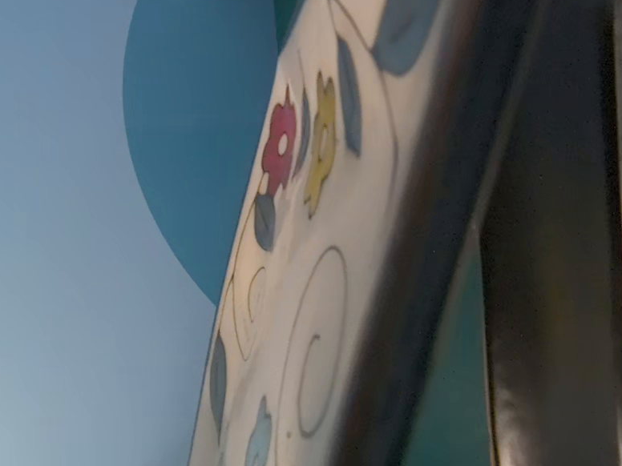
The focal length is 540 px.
The depth of point (555, 399) is 157 mm.
From the viewpoint of this photo, point (245, 101) is 790 mm away.
The scene depth at point (184, 259) is 748 mm.
The scene depth at point (72, 85) is 680 mm.
